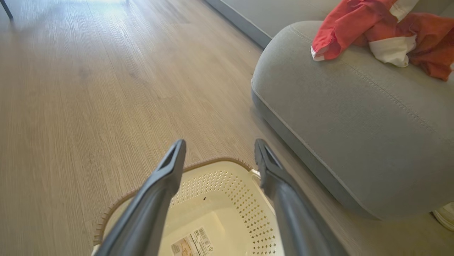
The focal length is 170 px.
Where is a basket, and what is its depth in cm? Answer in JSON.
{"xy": [221, 222], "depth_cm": 41.8}
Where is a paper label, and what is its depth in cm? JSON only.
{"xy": [194, 245], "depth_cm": 37.7}
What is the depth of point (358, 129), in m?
0.382
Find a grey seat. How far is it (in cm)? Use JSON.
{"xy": [358, 111], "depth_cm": 37.4}
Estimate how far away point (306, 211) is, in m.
0.062
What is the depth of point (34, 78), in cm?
57.3
